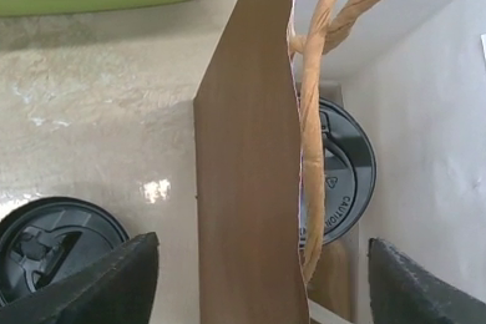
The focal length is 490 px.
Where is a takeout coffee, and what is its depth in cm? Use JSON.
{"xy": [340, 172], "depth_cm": 27.5}
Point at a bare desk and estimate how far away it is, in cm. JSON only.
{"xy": [31, 125], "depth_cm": 36.5}
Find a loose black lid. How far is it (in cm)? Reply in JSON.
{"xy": [50, 247], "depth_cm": 33.1}
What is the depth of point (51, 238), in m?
0.332
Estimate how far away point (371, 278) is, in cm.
14.0
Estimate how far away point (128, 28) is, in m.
0.399
